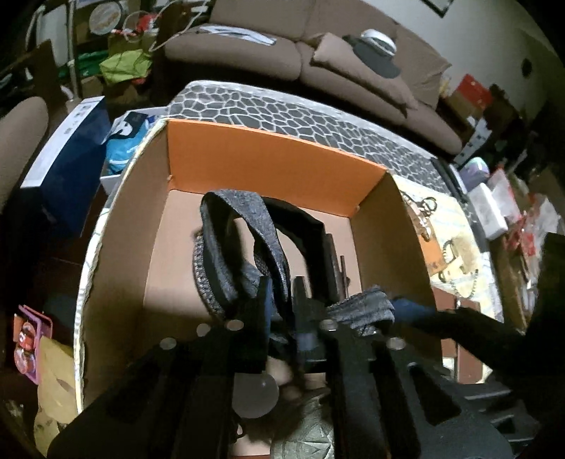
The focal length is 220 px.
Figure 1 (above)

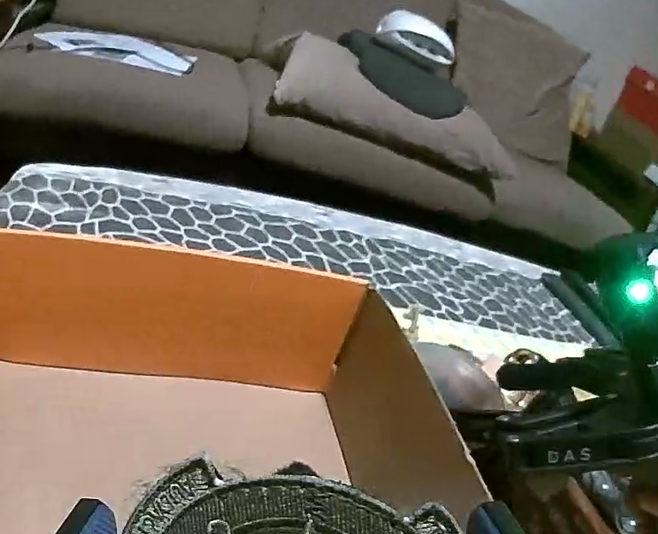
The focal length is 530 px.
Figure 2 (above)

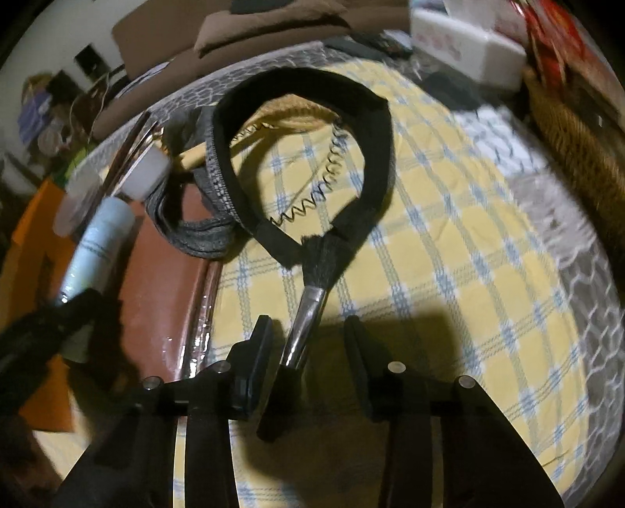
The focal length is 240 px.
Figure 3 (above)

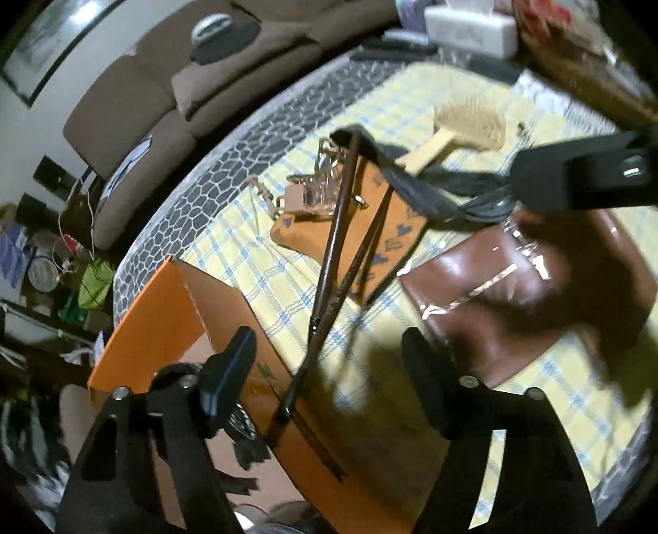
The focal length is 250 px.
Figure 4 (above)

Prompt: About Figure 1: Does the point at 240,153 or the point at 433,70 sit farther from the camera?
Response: The point at 433,70.

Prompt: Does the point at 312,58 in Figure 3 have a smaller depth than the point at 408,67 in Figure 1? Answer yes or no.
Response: Yes.

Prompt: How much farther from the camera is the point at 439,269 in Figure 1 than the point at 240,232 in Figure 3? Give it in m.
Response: 0.117 m.

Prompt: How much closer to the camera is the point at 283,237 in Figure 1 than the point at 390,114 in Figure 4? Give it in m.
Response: 0.051 m.

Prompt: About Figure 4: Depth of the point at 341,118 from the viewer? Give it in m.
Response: About 0.320 m.

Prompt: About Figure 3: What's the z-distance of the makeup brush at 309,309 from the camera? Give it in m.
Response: About 0.125 m.

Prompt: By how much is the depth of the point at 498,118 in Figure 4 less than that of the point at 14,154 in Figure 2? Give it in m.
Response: 0.720 m.

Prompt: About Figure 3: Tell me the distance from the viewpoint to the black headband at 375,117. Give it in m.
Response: About 0.146 m.

